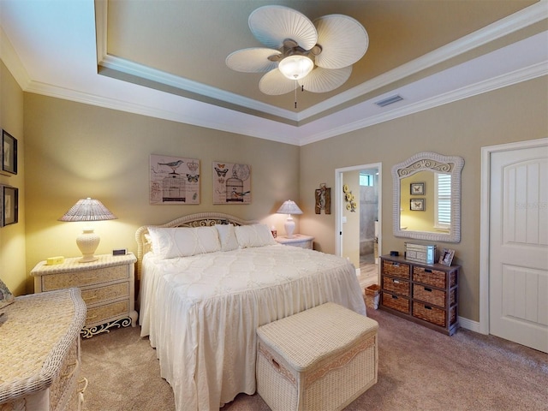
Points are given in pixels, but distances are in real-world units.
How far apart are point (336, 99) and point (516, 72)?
1817mm

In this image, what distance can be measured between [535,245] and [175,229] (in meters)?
3.88

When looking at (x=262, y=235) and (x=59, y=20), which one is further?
(x=262, y=235)

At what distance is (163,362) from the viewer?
191 cm

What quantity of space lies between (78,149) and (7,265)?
140cm

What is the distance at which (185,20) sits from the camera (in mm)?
1975

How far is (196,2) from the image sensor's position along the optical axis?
1800mm

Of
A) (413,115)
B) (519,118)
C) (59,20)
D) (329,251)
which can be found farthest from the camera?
(329,251)

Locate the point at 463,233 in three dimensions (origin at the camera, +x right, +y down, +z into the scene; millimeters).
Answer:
(2203, 323, 2752)

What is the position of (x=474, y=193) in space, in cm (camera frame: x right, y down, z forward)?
(225, -14, 266)

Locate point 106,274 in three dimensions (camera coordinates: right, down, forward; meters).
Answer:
(-1.79, 0.74, 2.54)

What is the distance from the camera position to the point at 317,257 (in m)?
2.77

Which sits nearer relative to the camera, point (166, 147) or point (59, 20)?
point (59, 20)

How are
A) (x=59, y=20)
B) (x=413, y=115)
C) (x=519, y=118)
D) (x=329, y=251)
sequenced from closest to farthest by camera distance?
(x=59, y=20) → (x=519, y=118) → (x=413, y=115) → (x=329, y=251)

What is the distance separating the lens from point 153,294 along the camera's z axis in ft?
7.72

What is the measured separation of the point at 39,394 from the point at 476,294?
3601 millimetres

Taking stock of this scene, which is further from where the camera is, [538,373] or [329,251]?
[329,251]

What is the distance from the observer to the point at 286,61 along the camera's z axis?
1781 mm

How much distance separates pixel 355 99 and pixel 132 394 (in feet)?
12.6

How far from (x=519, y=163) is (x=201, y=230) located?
361cm

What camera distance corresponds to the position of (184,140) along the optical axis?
3.52 m

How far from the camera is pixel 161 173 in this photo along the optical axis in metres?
3.32

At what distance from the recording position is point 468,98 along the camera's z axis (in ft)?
8.81
